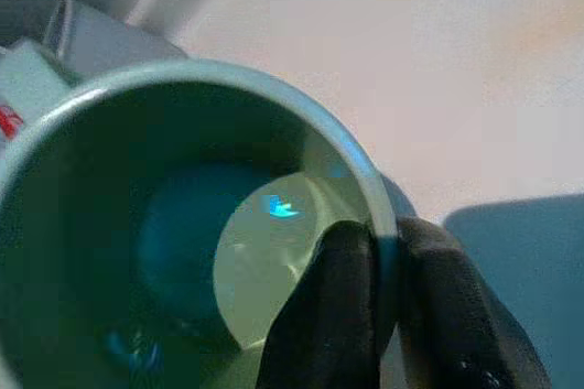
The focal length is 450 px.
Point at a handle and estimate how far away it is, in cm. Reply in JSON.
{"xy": [33, 79], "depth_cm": 10.2}
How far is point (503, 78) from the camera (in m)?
0.135
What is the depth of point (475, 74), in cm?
14.2
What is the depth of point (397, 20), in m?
0.174
